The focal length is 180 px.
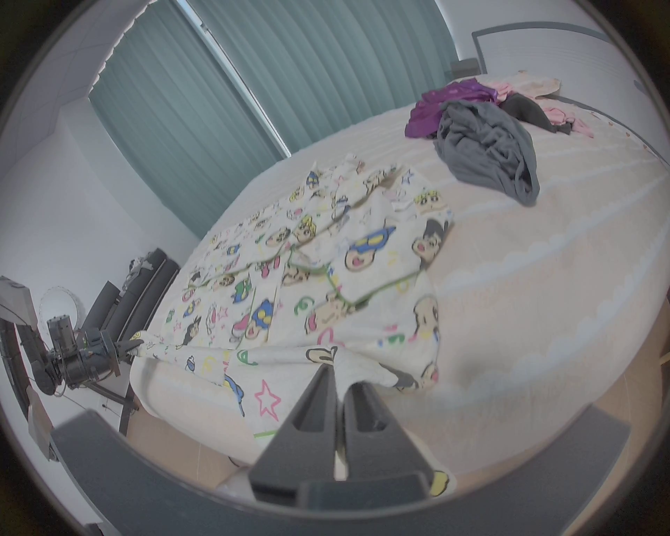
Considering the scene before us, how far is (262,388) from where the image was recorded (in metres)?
0.101

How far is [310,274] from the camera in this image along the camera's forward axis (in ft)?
0.663

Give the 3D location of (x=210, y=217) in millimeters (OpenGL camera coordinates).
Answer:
(-1525, 618, -1901)

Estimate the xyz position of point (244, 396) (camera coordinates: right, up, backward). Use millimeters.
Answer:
(-64, -91, -103)

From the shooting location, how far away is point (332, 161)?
0.516 meters

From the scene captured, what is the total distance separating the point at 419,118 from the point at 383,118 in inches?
24.27

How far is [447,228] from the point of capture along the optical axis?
0.150m

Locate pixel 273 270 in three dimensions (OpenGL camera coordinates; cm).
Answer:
(-8.5, -0.3, -24.2)

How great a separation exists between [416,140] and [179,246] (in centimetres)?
254.6

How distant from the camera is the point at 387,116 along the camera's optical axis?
2.603 ft

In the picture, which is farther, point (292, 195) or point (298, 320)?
point (292, 195)

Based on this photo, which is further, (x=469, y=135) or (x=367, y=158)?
(x=367, y=158)

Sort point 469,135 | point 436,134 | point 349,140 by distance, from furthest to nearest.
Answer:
point 349,140 → point 436,134 → point 469,135

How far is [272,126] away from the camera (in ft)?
3.999

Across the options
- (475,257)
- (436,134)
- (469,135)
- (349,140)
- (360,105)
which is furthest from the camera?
(360,105)

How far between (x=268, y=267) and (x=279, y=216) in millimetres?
155

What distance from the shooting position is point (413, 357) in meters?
0.096

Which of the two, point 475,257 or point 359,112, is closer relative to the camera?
point 475,257

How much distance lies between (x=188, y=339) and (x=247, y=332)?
0.519 feet

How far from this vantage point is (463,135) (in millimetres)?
225

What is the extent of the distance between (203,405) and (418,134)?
62.9cm

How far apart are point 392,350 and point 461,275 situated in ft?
0.269

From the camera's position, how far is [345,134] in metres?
0.804
